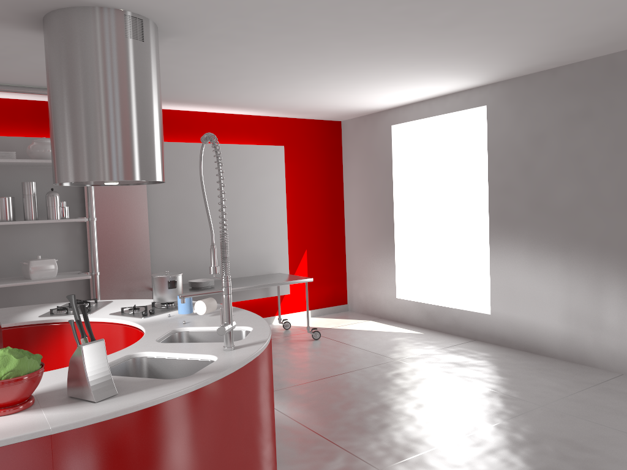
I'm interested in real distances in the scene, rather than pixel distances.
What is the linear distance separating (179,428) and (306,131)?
18.5ft

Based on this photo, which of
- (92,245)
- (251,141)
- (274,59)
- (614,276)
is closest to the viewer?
(274,59)

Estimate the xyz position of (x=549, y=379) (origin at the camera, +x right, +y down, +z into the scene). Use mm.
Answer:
(1907, 1165, 4386)

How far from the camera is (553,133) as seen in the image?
482 cm

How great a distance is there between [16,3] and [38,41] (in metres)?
0.69

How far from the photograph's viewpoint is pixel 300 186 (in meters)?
7.04

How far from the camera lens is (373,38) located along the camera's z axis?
12.2ft

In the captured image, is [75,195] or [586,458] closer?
[586,458]

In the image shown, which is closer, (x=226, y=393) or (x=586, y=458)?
(x=226, y=393)

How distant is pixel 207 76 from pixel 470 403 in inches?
132

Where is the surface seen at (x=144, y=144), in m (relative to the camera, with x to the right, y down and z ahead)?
(-0.98, -0.52, 3.14)

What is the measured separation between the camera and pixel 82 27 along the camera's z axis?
2960mm

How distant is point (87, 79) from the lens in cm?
298

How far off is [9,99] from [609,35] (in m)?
5.19

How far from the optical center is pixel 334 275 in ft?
24.2

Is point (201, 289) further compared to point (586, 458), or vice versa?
point (201, 289)

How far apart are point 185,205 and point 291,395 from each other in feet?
8.45

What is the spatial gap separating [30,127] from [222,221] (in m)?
3.99

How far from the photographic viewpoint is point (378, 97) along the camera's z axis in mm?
5823

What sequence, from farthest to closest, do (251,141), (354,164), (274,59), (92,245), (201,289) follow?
(354,164), (251,141), (201,289), (92,245), (274,59)

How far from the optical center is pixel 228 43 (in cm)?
372

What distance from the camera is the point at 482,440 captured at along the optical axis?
3310 mm

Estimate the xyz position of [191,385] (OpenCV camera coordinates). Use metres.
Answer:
(-0.41, 0.51, 1.84)
